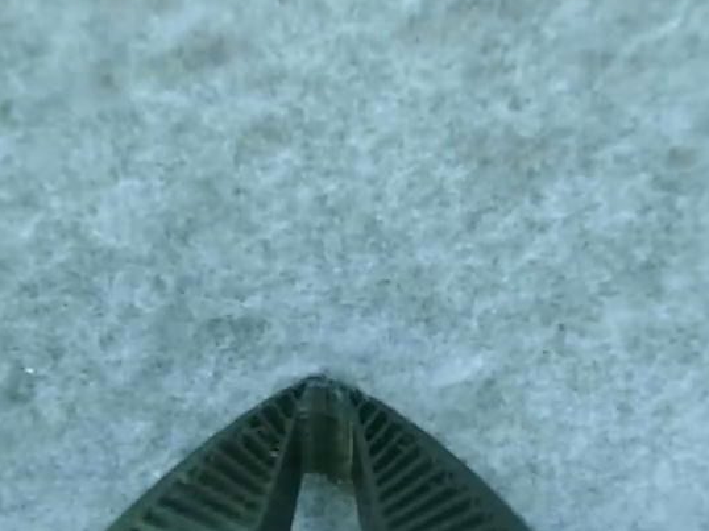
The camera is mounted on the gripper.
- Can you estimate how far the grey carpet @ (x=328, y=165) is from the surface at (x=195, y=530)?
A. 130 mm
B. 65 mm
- B. 65 mm
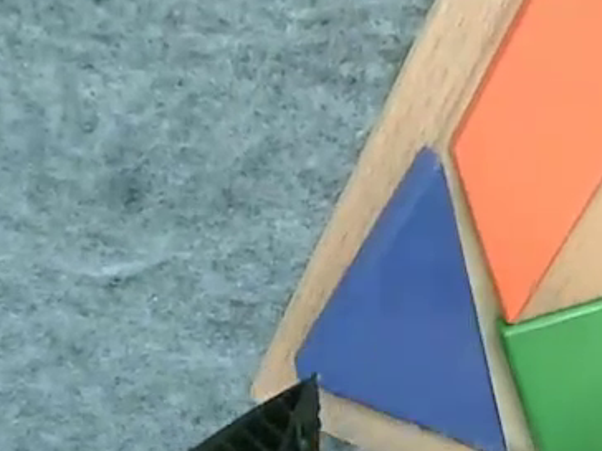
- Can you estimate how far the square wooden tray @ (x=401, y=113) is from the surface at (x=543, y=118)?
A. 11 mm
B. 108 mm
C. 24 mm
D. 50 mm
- C. 24 mm
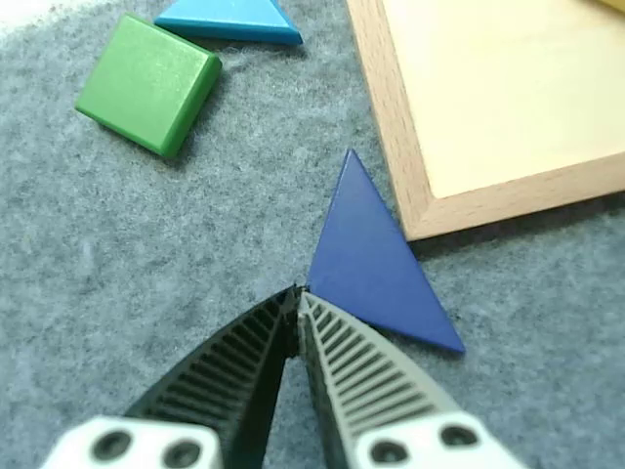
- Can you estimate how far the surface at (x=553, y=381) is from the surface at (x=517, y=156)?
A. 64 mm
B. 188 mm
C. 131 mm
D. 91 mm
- A. 64 mm
